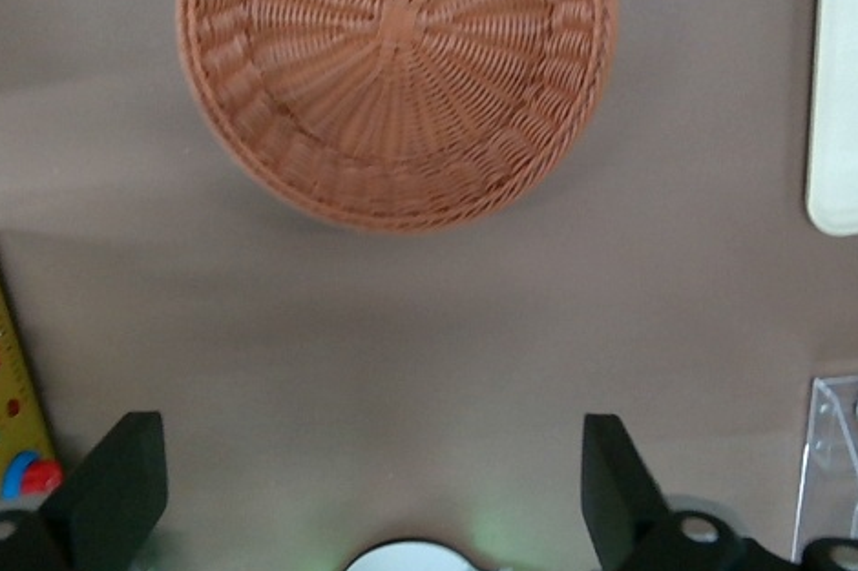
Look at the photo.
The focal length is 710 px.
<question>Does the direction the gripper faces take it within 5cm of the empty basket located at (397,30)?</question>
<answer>nope</answer>
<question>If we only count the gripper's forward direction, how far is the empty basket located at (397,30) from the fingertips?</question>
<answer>37.2cm</answer>
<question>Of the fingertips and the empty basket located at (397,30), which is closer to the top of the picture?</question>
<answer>the empty basket located at (397,30)</answer>
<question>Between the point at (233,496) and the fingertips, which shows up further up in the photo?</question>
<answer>the fingertips</answer>
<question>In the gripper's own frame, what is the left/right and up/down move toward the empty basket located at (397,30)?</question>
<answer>1.1cm to the left and 11.4cm up</answer>
